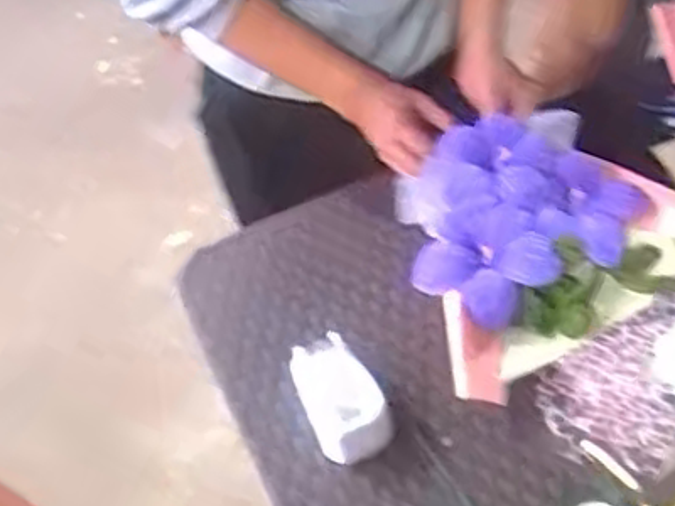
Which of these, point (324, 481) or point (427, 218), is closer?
point (324, 481)

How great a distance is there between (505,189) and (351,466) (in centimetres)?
27.0

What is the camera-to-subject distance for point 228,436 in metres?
1.886

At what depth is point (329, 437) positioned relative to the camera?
2.682 ft

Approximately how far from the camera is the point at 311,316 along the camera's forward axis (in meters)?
0.917

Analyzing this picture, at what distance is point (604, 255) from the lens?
88.7cm

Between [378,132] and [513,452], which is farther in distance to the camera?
[378,132]

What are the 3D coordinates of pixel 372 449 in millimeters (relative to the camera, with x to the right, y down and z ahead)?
(29, 157, 812)

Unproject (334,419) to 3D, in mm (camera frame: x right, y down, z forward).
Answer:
(0, 133, 817)

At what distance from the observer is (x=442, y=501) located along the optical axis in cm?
76.9

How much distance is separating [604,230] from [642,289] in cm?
6.4

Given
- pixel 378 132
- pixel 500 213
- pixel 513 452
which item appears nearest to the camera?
pixel 513 452

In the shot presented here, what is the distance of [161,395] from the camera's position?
6.494ft

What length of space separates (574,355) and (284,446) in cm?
24.8

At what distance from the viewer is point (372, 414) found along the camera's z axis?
79.7cm

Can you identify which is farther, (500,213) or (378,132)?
(378,132)

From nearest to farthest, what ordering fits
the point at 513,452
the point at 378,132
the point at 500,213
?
the point at 513,452 < the point at 500,213 < the point at 378,132

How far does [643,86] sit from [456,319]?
0.472 meters

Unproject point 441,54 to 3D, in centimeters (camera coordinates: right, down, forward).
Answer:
(11.3, -21.6, 108.9)

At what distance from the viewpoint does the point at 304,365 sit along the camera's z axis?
0.853 metres

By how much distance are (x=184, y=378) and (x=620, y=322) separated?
1.257 m

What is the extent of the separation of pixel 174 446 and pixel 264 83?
40.21 inches

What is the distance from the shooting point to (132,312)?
213.5cm
